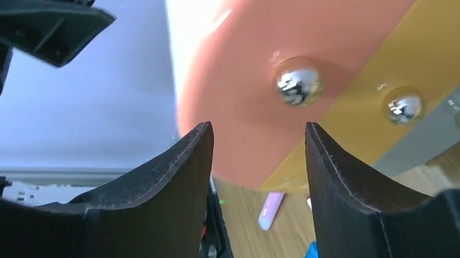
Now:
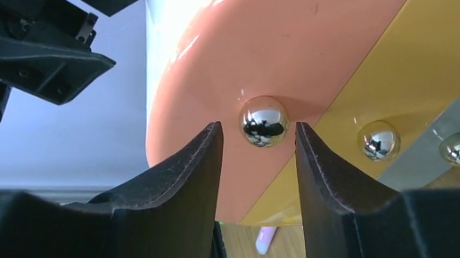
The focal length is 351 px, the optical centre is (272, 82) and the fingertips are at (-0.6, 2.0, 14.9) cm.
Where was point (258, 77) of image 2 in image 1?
[297, 37]
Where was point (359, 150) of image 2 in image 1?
[384, 116]
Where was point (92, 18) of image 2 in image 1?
out of view
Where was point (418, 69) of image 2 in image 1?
[448, 34]
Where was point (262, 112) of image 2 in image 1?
[298, 72]
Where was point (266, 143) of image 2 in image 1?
[299, 103]
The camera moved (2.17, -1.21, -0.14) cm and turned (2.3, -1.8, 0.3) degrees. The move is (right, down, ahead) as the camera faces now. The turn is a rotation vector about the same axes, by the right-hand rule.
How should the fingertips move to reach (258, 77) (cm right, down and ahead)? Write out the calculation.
Match in image 1: (297, 37)
Lens distortion: small
Without the rotation = (297, 37) rotated by (-2.3, 1.8, -0.3) degrees = (308, 51)
Shift in x = 308 - 258 = 50 px
Pixels from centre = 308 - 272 = 36 px
Depth = (focal length * move right - pixels from centre * move ahead) / shift = (351 * 2.17 - 36 * (-0.14)) / 50 = (761.67 - (-5.04)) / 50 = 766.71 / 50 = 15.3 cm
Right of the camera = (x - centre x) * depth / focal length = (258 - 272) * 15.3 / 351 = -0.6 cm
Down from the camera = (y - centre y) * depth / focal length = (77 - 82) * 15.3 / 351 = -0.2 cm
Offset = (right, down, depth) - fingertips = (-0.6, -0.2, 15.3) - (-0.6, 2.0, 14.9) = (0.0, -2.2, 0.4) cm
Would closing now pinch that exact spot? no
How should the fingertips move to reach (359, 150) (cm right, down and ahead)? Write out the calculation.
Match in image 1: (384, 116)
Lens distortion: small
Without the rotation = (384, 116) rotated by (-2.3, 1.8, -0.3) degrees = (397, 130)
Shift in x = 397 - 359 = 38 px
Pixels from centre = 397 - 272 = 125 px
Depth = (focal length * move right - pixels from centre * move ahead) / shift = (351 * 2.17 - 125 * (-0.14)) / 38 = (761.67 - (-17.5)) / 38 = 779.17 / 38 = 20.5 cm
Right of the camera = (x - centre x) * depth / focal length = (359 - 272) * 20.5 / 351 = 5.1 cm
Down from the camera = (y - centre y) * depth / focal length = (150 - 82) * 20.5 / 351 = 4.0 cm
Offset = (right, down, depth) - fingertips = (5.1, 4.0, 20.5) - (-0.6, 2.0, 14.9) = (5.7, 2.0, 5.6) cm
Would closing now pinch that exact spot? no
